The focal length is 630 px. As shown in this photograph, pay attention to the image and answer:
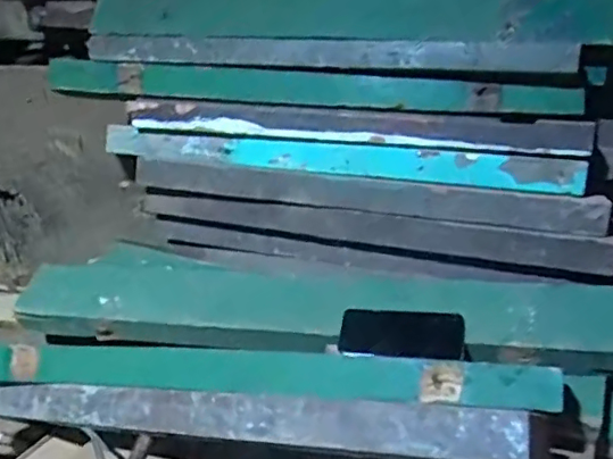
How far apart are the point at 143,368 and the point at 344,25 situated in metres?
0.771

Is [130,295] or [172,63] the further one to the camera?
[172,63]

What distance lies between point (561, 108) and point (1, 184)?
1.348m

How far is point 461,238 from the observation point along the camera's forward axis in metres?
0.959

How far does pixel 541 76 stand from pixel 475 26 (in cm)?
19.5

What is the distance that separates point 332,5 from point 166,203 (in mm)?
505

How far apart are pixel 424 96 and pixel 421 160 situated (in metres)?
0.101

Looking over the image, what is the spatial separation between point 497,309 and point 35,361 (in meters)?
0.670

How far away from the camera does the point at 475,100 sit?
3.184ft

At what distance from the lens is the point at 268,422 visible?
752mm

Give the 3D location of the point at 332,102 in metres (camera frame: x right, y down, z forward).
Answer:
(0.042, -0.205, 1.027)

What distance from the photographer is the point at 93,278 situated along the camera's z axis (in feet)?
3.261

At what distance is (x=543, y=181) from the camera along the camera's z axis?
0.960 m

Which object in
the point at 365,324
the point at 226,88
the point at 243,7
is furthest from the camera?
the point at 243,7

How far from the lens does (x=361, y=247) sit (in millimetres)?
1020

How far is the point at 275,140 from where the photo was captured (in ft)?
3.430

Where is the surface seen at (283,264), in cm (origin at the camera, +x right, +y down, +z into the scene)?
(-3.8, 5.8, 106.7)

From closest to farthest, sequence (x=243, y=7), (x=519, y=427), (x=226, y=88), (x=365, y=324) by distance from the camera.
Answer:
(x=519, y=427), (x=365, y=324), (x=226, y=88), (x=243, y=7)

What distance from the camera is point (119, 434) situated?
89.9 cm

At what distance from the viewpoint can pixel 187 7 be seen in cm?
117.2

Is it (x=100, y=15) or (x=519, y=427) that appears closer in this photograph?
(x=519, y=427)

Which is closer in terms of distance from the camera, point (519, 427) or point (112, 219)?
point (519, 427)

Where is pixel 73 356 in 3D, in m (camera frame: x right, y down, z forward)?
(-0.337, 0.183, 0.917)
